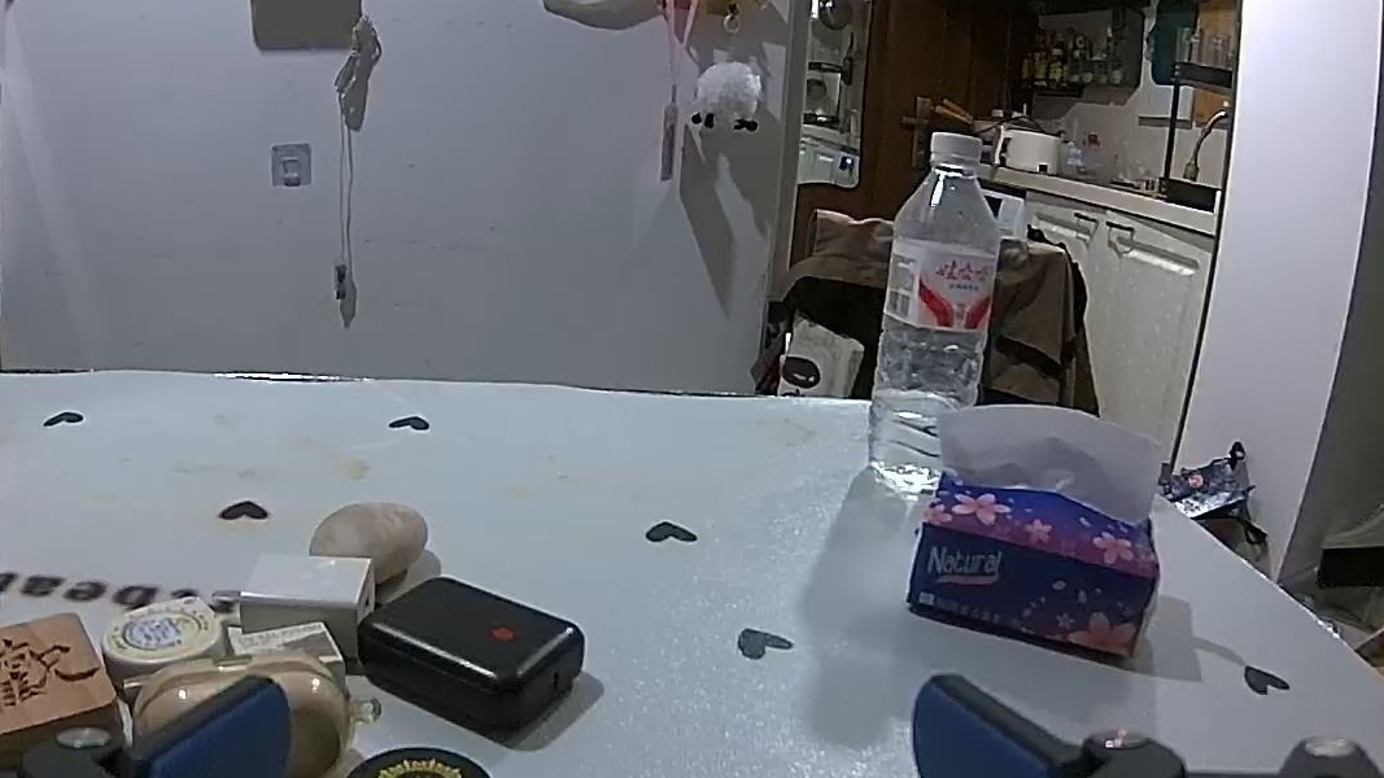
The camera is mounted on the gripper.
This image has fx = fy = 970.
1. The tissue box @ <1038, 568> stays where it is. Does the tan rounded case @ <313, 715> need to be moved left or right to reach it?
right
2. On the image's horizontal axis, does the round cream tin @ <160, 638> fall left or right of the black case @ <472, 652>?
left
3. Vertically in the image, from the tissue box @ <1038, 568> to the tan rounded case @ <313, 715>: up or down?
down
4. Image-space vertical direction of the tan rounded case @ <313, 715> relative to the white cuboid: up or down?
down
